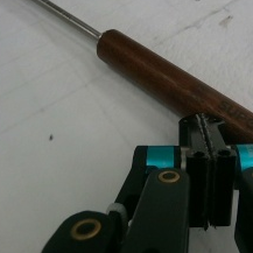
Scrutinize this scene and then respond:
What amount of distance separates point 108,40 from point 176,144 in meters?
0.06

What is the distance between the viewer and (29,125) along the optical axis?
12.8 cm

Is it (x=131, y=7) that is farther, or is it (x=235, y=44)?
(x=131, y=7)

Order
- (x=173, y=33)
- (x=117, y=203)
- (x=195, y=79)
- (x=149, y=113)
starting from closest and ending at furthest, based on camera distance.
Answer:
(x=117, y=203) → (x=195, y=79) → (x=149, y=113) → (x=173, y=33)

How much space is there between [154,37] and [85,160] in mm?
77

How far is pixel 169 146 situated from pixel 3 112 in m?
0.09

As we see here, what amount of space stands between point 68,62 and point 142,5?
0.06 metres

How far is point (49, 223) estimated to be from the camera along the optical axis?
0.344 feet

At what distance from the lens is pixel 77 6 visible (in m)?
0.16

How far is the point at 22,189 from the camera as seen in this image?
0.373 feet

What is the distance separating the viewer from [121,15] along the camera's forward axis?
0.506ft

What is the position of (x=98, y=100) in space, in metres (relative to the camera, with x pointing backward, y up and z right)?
(-0.128, 0.012, -0.013)

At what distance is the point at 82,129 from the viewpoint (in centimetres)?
12.2

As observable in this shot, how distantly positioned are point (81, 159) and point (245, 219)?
0.07 metres

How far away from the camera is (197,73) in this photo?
4.95 inches

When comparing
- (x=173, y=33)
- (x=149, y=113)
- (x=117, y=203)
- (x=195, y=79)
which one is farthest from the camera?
(x=173, y=33)

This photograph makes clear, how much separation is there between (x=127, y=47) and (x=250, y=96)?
6.4 centimetres

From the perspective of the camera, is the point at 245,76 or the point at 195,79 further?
the point at 245,76

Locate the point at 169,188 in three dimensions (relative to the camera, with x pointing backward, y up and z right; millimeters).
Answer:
(-62, -15, 11)

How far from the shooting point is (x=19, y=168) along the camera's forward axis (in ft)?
0.39

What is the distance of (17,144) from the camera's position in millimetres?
124

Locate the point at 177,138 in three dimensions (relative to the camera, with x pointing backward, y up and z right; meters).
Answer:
(-0.113, -0.005, 0.023)

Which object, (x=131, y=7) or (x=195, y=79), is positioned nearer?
(x=195, y=79)
